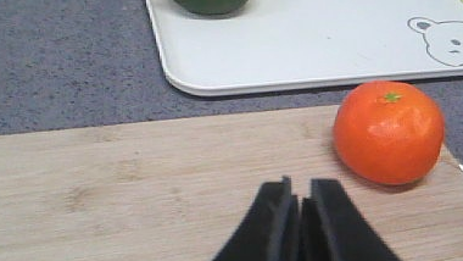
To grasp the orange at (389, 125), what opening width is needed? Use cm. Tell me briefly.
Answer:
Probably around 7 centimeters.
